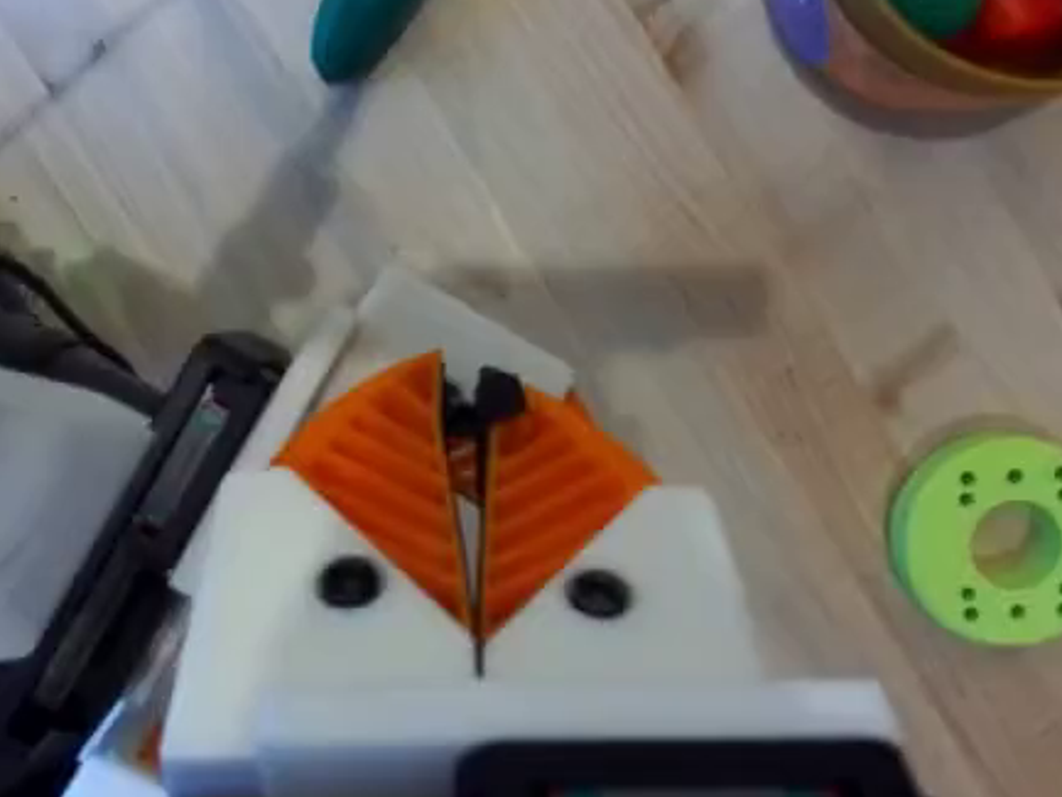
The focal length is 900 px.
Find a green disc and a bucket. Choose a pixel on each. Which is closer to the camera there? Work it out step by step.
Green disc: at (1016, 597), depth ≈ 36.9 cm
Bucket: at (847, 35), depth ≈ 31.1 cm
Depths: 31.1 < 36.9
Closer: bucket
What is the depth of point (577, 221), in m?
0.383
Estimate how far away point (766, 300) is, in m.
0.383
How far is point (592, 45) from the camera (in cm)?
37.9
